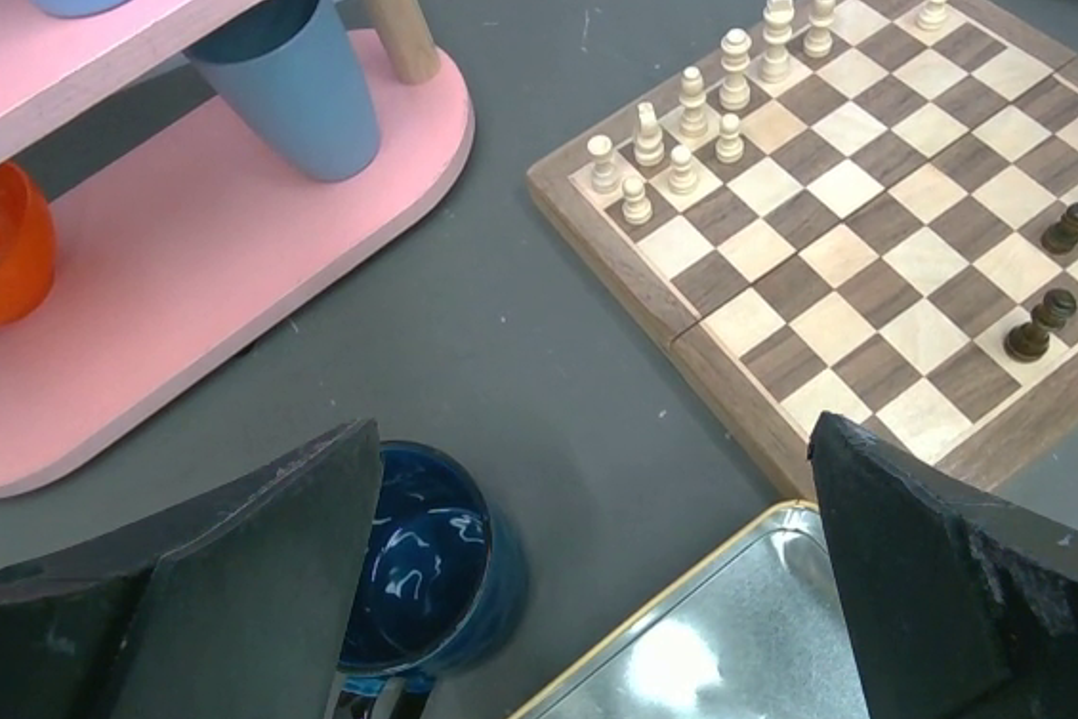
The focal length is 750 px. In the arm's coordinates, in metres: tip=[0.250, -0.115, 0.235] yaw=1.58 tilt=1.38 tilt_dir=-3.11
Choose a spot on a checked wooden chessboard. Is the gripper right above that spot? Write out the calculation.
Checked wooden chessboard: at (848, 271)
Spot straight below the gripper: (657, 596)
Error right in the picture ≈ 0.100 m
Error up in the picture ≈ 0.158 m
Picture right, in the arm's axes = (cos(yaw), sin(yaw)) = (cos(1.58), sin(1.58)) = (-0.009, 1.000)
Picture up, in the arm's axes = (-sin(yaw), cos(yaw)) = (-1.000, -0.009)
Move = error right × picture right + error up × picture up = 0.100 × (-0.009, 1.000) + 0.158 × (-1.000, -0.009) = (-0.159, 0.099) m
Goal = tip + move = (0.250, -0.115) + (-0.159, 0.099) = (0.091, -0.016) m
Length of the move = √((-0.159)² + 0.099²) = 0.187 m
Lined up (within 0.02 m)? 0.187 ≥ 0.02, so no
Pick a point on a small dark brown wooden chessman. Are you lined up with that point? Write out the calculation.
Small dark brown wooden chessman: at (1025, 344)
Spot straight below the gripper: (657, 596)
Error right in the picture ≈ 0.170 m
Error up in the picture ≈ 0.107 m
Picture right, in the arm's axes = (cos(yaw), sin(yaw)) = (cos(1.58), sin(1.58)) = (-0.009, 1.000)
Picture up, in the arm's axes = (-sin(yaw), cos(yaw)) = (-1.000, -0.009)
Move = error right × picture right + error up × picture up = 0.170 × (-0.009, 1.000) + 0.107 × (-1.000, -0.009) = (-0.109, 0.169) m
Goal = tip + move = (0.250, -0.115) + (-0.109, 0.169) = (0.141, 0.054) m
Length of the move = √((-0.109)² + 0.169²) = 0.201 m
Lined up (within 0.02 m)? 0.201 ≥ 0.02, so no
